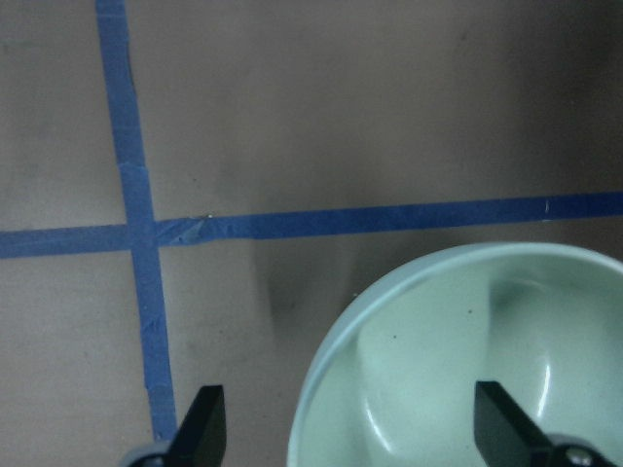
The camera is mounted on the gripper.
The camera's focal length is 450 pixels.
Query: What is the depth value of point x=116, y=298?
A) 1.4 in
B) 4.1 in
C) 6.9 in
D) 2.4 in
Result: C) 6.9 in
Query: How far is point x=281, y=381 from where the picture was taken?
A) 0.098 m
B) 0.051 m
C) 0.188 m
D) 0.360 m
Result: C) 0.188 m
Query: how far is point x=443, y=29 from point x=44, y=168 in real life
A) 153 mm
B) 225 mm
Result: A) 153 mm
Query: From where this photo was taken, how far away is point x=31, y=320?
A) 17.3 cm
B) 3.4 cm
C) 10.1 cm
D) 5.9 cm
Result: A) 17.3 cm
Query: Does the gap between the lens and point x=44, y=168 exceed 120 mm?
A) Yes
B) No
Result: A) Yes
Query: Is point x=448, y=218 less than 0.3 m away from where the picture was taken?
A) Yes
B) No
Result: A) Yes
